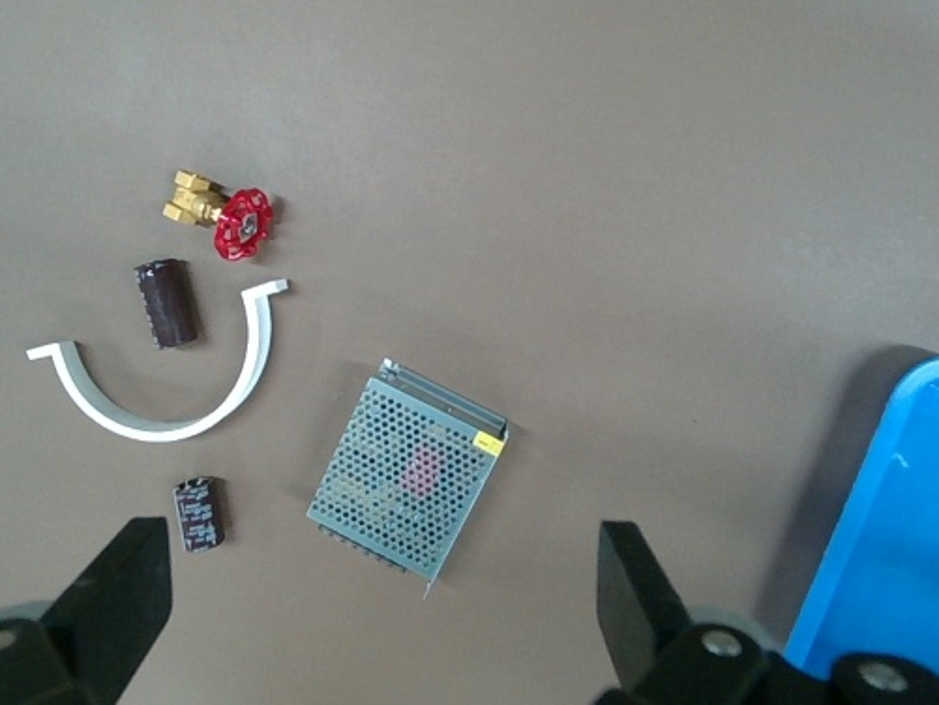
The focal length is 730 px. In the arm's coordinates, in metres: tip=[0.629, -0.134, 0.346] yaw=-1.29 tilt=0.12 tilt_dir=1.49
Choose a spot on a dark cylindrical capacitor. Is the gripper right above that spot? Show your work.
Dark cylindrical capacitor: at (163, 278)
Going straight down, the gripper lands at: (471, 349)
Offset right in the image ≈ -0.214 m
Offset up in the image ≈ 0.055 m
Image right, in the arm's axes = (cos(yaw), sin(yaw)) = (cos(-1.29), sin(-1.29)) = (0.277, -0.961)
Image up, in the arm's axes = (-sin(yaw), cos(yaw)) = (0.961, 0.277)
Move = offset right * image right + offset up * image up = -0.214 * (0.277, -0.961) + 0.055 * (0.961, 0.277) = (-0.006, 0.221) m
New position = tip + move = (0.629, -0.134) + (-0.006, 0.221) = (0.623, 0.087) m
Distance to move = sqrt((-0.006)^2 + 0.221^2) = 0.221 m
Lined up (within 0.02 m)? 0.221 >= 0.02, so no
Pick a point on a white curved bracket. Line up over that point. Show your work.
White curved bracket: at (79, 385)
Going straight down, the gripper lands at: (471, 349)
Offset right in the image ≈ -0.287 m
Offset up in the image ≈ -0.022 m
Image right, in the arm's axes = (cos(yaw), sin(yaw)) = (cos(-1.29), sin(-1.29)) = (0.277, -0.961)
Image up, in the arm's axes = (-sin(yaw), cos(yaw)) = (0.961, 0.277)
Move = offset right * image right + offset up * image up = -0.287 * (0.277, -0.961) + (-0.022) * (0.961, 0.277) = (-0.101, 0.270) m
New position = tip + move = (0.629, -0.134) + (-0.101, 0.270) = (0.528, 0.136) m
Distance to move = sqrt((-0.101)^2 + 0.270^2) = 0.288 m
Lined up to begin with (within 0.02 m)? 0.288 >= 0.02, so no
